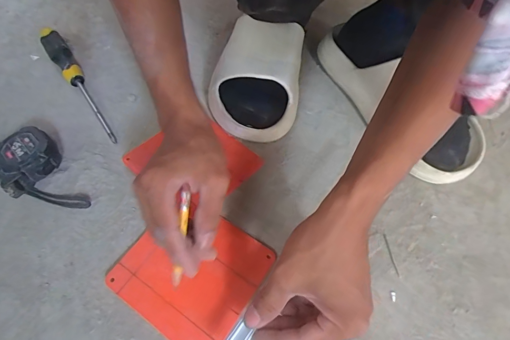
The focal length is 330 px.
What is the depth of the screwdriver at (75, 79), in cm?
44.5
